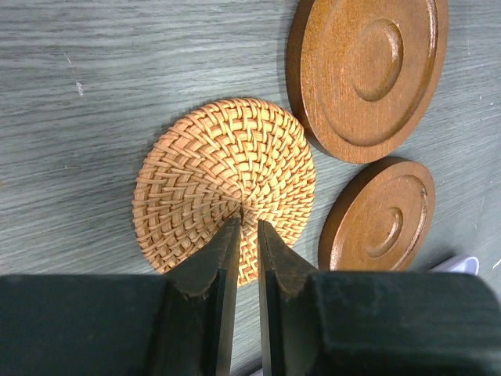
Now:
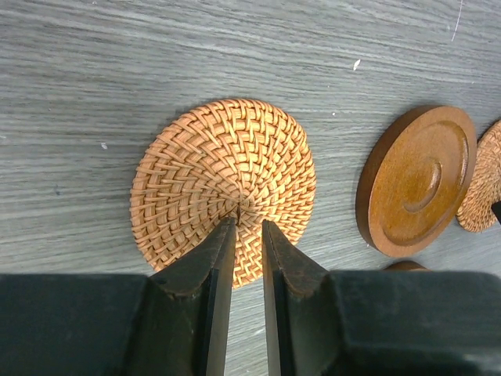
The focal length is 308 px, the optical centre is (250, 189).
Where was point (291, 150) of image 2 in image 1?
moved
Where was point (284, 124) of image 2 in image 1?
moved
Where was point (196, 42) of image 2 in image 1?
out of view
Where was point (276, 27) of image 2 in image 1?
out of view
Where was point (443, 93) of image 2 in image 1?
out of view
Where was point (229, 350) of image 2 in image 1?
hidden
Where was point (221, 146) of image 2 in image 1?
moved
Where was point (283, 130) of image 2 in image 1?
moved
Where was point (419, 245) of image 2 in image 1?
[403, 129]
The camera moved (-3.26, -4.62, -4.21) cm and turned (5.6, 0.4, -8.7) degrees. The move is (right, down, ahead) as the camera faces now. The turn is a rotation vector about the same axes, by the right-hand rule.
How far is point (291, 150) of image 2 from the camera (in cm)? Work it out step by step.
Match in image 1: it moved, so can't triangulate
Depth: about 15.1 cm
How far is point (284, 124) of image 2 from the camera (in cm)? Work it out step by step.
Match in image 1: it moved, so can't triangulate
Depth: about 14.6 cm
